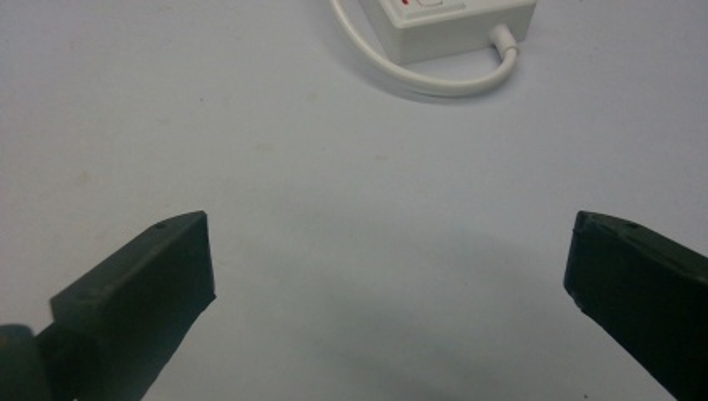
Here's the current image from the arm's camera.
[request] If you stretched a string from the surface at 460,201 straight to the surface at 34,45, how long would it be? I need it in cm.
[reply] about 29.1 centimeters
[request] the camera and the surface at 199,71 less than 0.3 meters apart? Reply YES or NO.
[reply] YES
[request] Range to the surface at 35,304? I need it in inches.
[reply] about 5.5 inches
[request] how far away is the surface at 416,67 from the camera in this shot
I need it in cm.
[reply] about 21.1 centimeters
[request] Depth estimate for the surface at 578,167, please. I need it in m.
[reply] about 0.166 meters
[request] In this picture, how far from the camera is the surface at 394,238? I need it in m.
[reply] about 0.150 meters
